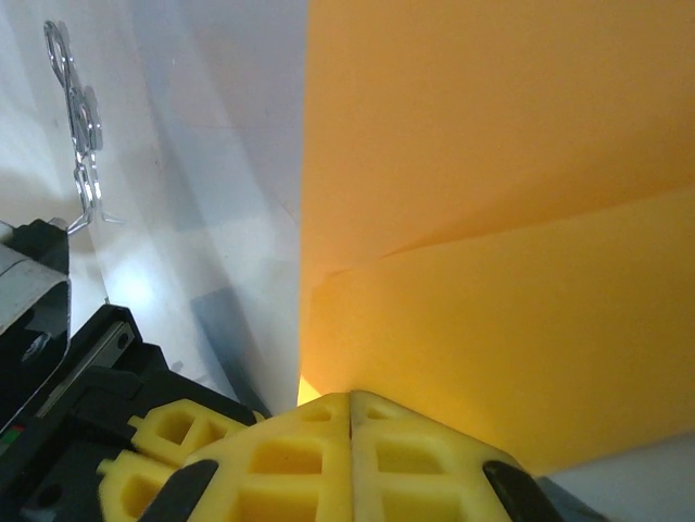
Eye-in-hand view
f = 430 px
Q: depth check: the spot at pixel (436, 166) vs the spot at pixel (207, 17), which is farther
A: The spot at pixel (207, 17)
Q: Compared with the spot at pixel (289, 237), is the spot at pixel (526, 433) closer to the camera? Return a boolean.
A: True
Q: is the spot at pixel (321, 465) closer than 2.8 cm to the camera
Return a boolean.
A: False
